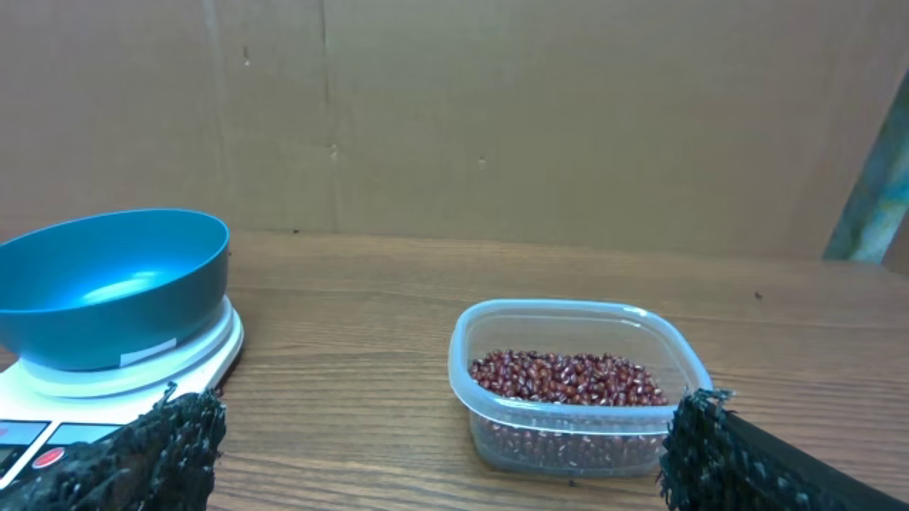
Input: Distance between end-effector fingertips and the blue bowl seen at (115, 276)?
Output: 0.427 m
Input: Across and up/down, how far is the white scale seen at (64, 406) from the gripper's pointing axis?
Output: left 0.260 m, down 0.150 m
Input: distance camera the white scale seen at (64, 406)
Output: 0.307 m
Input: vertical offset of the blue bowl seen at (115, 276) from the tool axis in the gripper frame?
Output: down 0.115 m
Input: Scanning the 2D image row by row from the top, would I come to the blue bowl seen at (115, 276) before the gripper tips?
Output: yes
